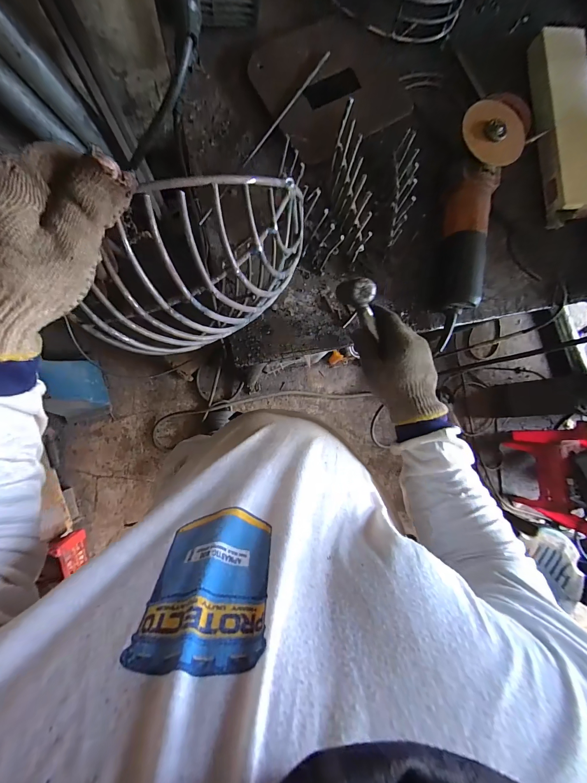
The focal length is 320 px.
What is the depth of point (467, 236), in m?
0.423
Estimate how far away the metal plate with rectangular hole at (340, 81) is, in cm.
48.7
